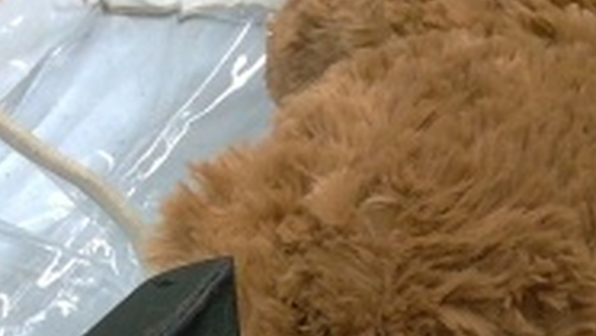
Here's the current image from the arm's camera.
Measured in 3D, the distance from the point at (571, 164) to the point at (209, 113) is 0.248 m.
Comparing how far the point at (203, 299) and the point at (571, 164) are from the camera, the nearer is the point at (203, 299).
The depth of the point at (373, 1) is 0.227 m.
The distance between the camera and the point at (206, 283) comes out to 0.094 m.
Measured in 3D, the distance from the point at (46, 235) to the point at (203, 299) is 0.257 m.
